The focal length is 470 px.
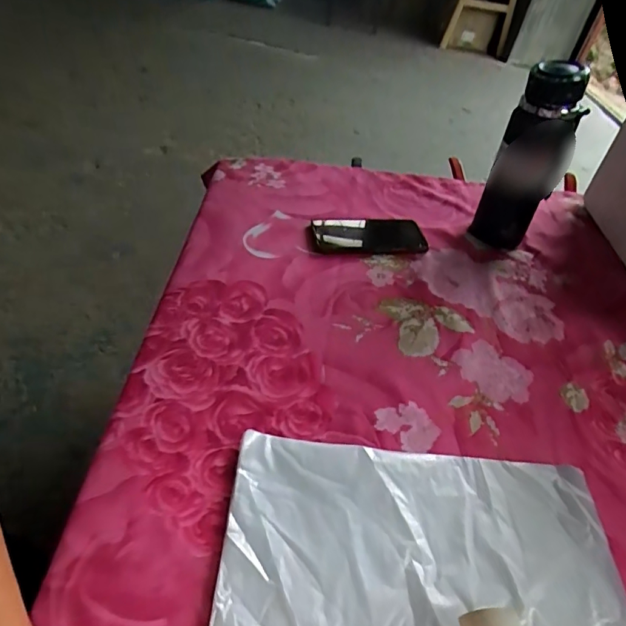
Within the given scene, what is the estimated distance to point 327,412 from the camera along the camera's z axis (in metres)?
0.467

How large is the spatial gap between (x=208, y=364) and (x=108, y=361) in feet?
2.672

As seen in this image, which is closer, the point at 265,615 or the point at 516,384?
the point at 265,615

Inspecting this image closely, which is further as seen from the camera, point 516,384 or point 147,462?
point 516,384

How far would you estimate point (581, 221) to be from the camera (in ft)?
2.580

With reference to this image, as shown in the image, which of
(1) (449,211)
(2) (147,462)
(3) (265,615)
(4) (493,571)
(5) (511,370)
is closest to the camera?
(3) (265,615)

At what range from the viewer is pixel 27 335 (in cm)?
121.1

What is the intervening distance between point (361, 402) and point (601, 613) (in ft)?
0.804

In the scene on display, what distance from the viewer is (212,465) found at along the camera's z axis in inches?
16.36

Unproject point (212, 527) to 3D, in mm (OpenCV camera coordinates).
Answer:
(-80, 171, 378)

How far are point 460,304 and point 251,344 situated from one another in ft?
0.887

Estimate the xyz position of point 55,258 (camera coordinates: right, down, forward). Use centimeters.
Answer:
(-80.8, -17.2, 149.0)

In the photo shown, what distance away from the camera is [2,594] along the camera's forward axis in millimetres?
284

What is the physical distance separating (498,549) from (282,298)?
33.7cm

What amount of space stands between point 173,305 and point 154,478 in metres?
0.218

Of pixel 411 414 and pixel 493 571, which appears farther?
pixel 411 414

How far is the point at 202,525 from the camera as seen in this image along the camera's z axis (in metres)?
0.378

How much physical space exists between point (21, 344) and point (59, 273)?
0.412m

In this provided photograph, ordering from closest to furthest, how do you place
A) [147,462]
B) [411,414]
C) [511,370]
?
1. [147,462]
2. [411,414]
3. [511,370]

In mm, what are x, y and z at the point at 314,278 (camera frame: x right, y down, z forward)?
(2, -44, 610)

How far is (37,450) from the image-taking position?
3.351ft

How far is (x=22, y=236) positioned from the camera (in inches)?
54.29

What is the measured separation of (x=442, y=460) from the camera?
0.433 meters
